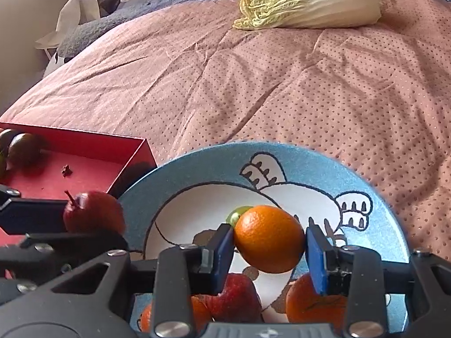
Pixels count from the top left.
Question: Say which is more distant from the camera: the red tray at column 106, row 163 or the blue plate at column 179, row 204.
[A] the blue plate
[B] the red tray
Answer: B

Question: Is the orange at column 269, row 237's width under 2 inches?
[A] No
[B] Yes
Answer: B

